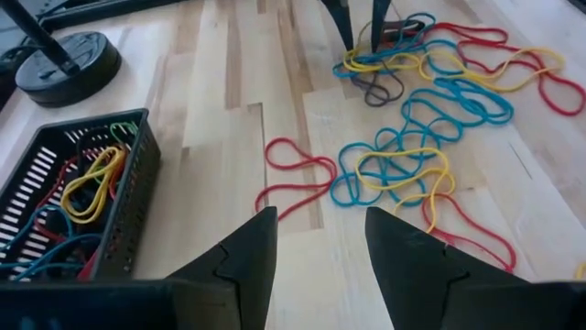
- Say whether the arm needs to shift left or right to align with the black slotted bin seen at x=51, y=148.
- left
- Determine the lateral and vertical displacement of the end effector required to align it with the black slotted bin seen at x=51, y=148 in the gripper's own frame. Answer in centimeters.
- 24.2 cm left, 2.2 cm down
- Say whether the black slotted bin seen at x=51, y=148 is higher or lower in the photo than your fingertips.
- higher
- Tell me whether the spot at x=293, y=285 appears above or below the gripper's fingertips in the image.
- below
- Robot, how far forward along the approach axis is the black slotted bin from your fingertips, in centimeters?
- 17.0 cm
